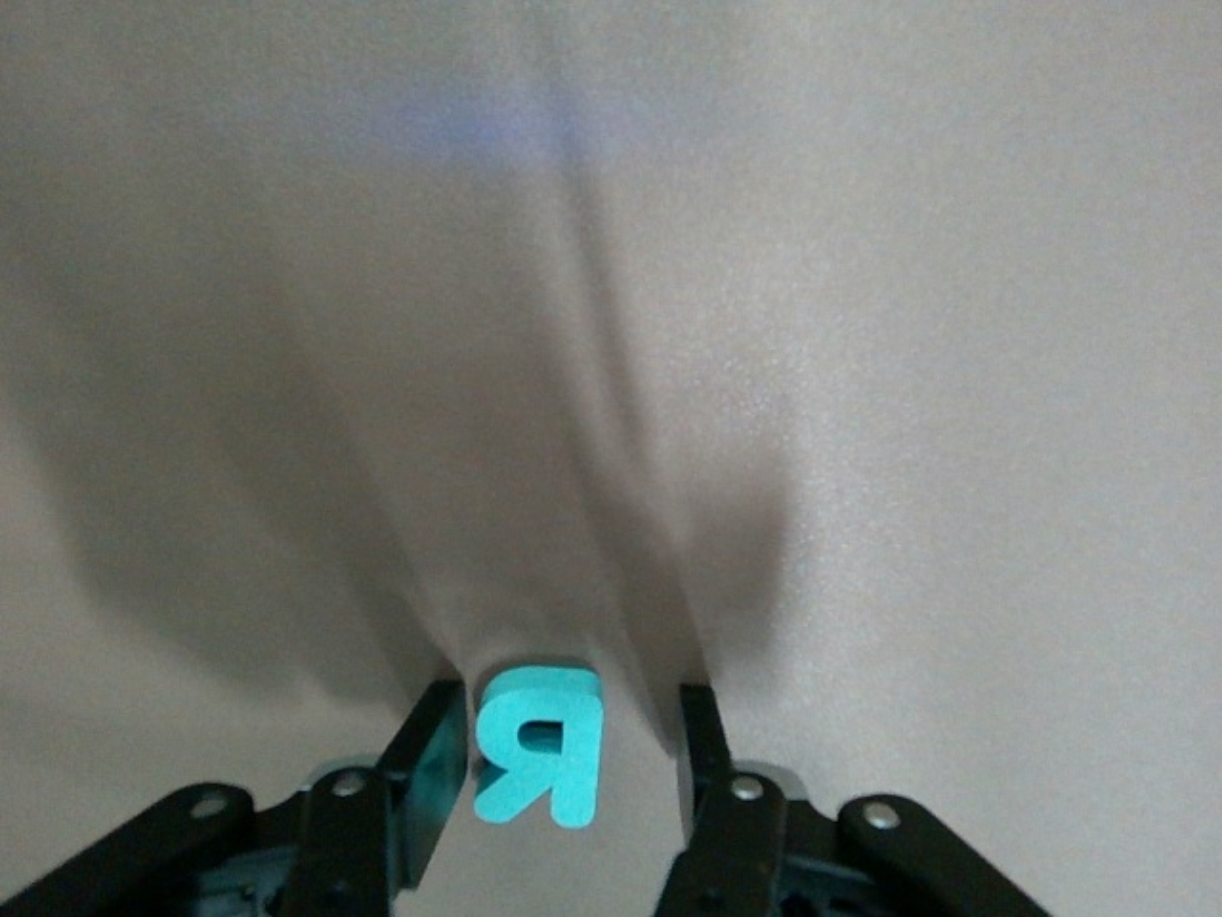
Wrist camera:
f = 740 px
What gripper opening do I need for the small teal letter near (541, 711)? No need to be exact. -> around 24mm
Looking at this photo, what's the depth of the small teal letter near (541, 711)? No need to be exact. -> around 143mm
